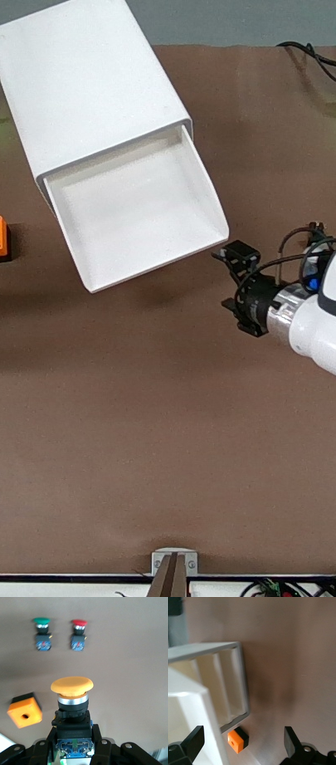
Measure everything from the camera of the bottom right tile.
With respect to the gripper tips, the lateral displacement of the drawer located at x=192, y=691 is 10 centimeters left.
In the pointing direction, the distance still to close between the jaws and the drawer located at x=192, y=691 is 7 centimeters.
